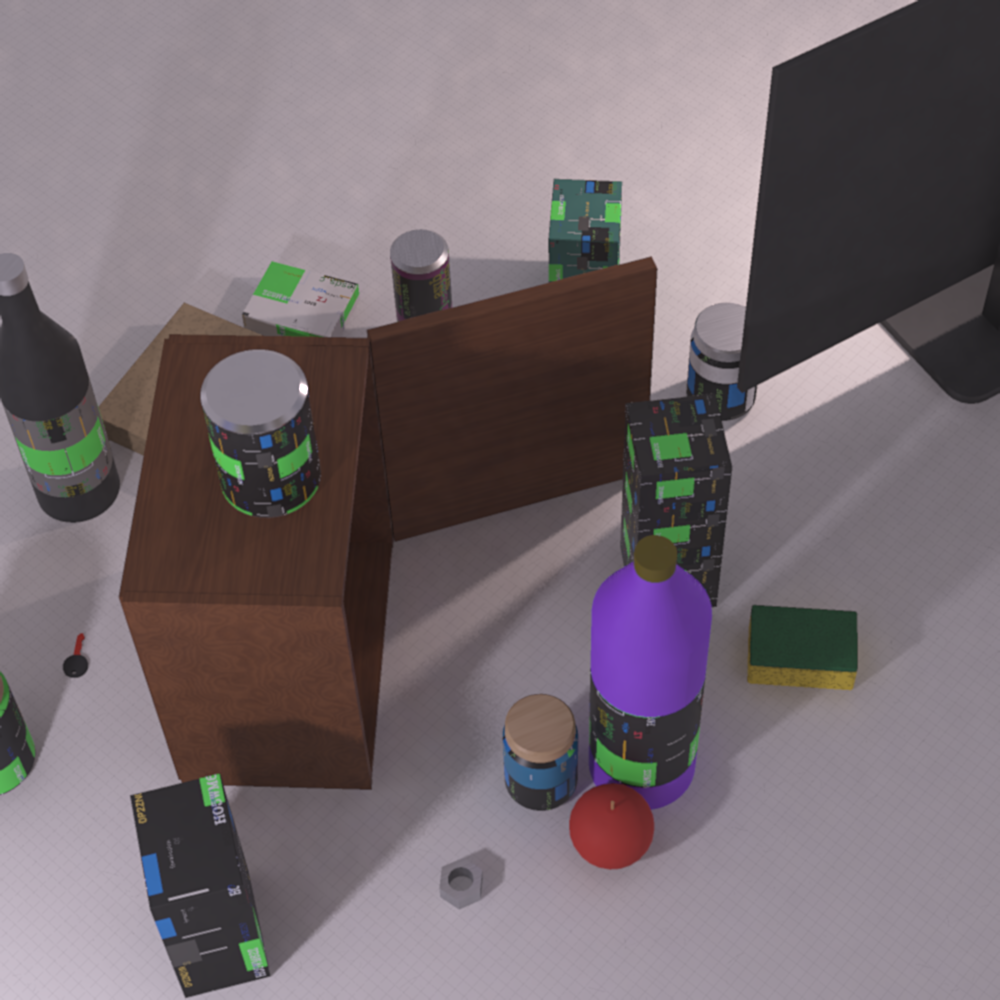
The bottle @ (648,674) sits 1.5 m from the camera.
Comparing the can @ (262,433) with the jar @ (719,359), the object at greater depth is the jar.
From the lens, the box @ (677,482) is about 1.6 m away.
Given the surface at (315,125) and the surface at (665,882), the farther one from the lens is the surface at (315,125).
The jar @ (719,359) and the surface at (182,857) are 0.7 m apart.
